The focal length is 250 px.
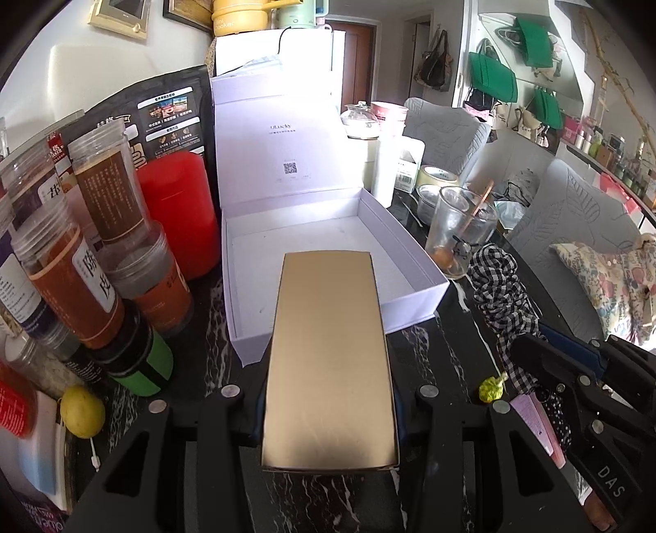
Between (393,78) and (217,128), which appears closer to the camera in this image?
(217,128)

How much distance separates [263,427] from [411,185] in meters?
0.533

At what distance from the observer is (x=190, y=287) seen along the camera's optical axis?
29.8 cm

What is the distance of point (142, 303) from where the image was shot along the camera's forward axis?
0.196m

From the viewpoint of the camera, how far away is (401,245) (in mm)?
319

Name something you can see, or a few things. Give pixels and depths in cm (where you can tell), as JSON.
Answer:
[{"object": "red canister", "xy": [181, 209], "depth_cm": 23.6}, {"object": "scrunchie", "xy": [498, 287], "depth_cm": 11.6}, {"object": "lemon", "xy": [82, 411]}, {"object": "flat gold box", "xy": [330, 361], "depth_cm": 8.7}, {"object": "open white gift box", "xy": [406, 250], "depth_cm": 30.8}]

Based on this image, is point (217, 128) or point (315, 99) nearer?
point (217, 128)

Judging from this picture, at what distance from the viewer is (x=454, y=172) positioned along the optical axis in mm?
595

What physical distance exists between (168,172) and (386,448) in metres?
0.293

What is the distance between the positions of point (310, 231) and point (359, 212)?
0.091 m

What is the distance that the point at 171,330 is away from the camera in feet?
0.781

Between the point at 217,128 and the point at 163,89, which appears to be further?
the point at 217,128

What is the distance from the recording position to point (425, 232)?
40.6cm

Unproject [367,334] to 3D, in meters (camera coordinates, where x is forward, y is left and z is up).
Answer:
(0.095, -0.016, -0.022)

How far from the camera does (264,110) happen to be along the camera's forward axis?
0.364m

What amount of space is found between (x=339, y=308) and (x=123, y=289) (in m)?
0.207

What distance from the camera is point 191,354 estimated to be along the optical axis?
9.19 inches

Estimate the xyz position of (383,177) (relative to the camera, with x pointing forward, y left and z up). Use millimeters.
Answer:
(412, -101, 177)
